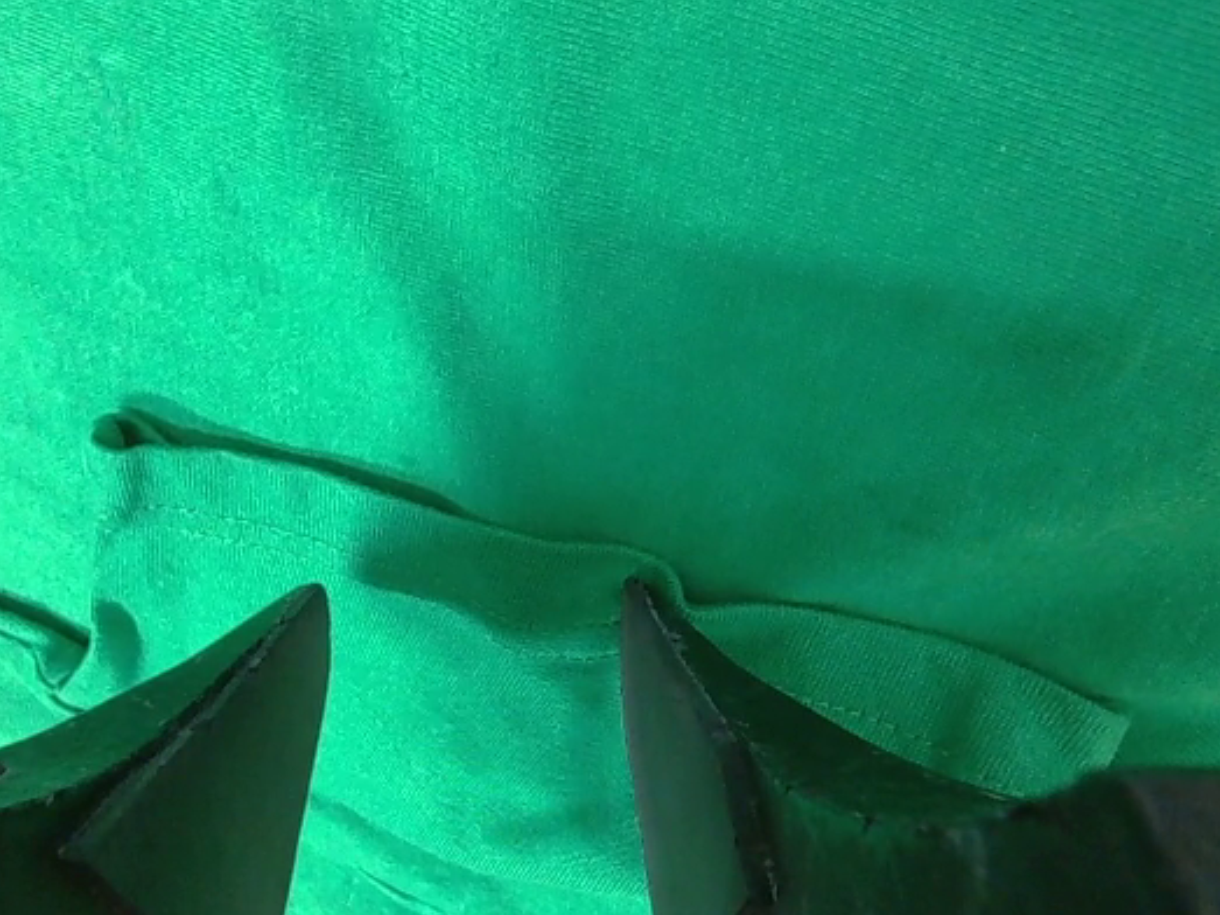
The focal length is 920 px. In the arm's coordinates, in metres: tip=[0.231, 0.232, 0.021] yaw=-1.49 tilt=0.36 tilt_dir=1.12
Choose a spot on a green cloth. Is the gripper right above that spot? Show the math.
Green cloth: at (463, 283)
Where the gripper would land: (481, 588)
Error right in the image ≈ -0.003 m
Error up in the image ≈ 0.052 m
Image right, in the arm's axes = (cos(yaw), sin(yaw)) = (cos(-1.49), sin(-1.49)) = (0.081, -0.997)
Image up, in the arm's axes = (-sin(yaw), cos(yaw)) = (0.997, 0.081)
Move = error right × image right + error up × image up = -0.003 × (0.081, -0.997) + 0.052 × (0.997, 0.081) = (0.052, 0.007) m
Goal = tip + move = (0.231, 0.232) + (0.052, 0.007) = (0.283, 0.239) m
Length of the move = √(0.052² + 0.007²) = 0.052 m
Lined up (within 0.02 m)? 0.052 ≥ 0.02, so no
